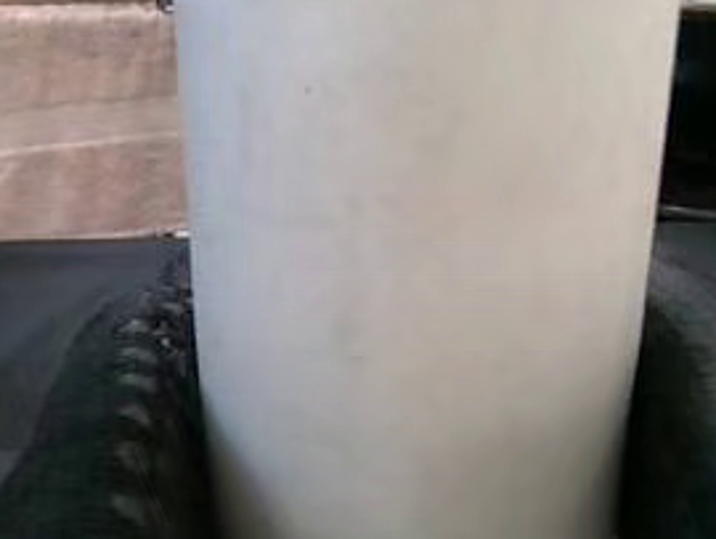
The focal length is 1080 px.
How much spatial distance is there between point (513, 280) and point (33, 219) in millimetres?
931

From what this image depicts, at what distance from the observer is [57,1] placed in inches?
35.54

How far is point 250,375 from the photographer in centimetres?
7.1

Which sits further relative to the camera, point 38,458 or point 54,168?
point 54,168

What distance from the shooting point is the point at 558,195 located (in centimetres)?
6.5

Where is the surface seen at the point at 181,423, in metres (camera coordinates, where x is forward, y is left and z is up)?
(0.074, 0.012, -0.011)

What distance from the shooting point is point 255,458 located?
73 millimetres

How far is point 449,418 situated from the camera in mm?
68

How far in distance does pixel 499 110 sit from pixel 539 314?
13 mm

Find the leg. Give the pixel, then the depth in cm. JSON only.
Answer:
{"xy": [425, 208], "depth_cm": 6.3}

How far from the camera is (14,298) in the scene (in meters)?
0.507

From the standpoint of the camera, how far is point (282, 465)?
7.1cm

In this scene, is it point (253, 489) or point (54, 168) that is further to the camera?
point (54, 168)

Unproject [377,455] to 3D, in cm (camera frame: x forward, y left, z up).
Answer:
(6.9, -0.1, -1.2)

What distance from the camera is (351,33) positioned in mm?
61
